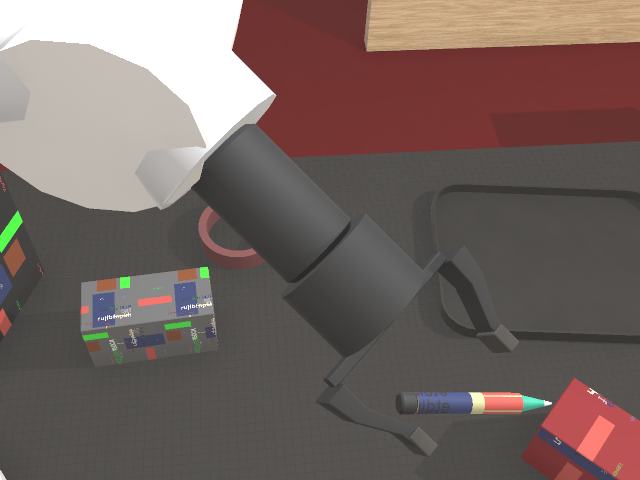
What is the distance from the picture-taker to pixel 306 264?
14.89 inches

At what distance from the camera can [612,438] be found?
0.69 metres

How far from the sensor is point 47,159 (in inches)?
14.52

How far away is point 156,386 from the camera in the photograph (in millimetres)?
793

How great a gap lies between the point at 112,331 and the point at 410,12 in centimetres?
152.4

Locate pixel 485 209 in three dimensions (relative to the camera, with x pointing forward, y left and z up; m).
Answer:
(0.951, -0.205, 0.038)

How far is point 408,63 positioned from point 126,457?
5.210 feet

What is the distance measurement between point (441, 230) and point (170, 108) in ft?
2.07

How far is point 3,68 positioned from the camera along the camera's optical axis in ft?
1.06

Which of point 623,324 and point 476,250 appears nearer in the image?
point 623,324

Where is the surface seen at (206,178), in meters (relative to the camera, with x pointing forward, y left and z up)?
(0.376, 0.056, 0.030)

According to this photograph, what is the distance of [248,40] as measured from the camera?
7.033 ft

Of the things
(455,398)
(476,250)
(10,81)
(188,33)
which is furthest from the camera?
(476,250)

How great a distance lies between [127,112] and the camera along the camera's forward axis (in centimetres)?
33.9

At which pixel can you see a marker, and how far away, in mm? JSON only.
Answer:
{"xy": [465, 403], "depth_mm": 402}

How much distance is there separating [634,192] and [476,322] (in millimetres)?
629

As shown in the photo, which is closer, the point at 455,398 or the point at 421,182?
the point at 455,398

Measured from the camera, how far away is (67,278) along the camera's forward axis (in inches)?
34.30
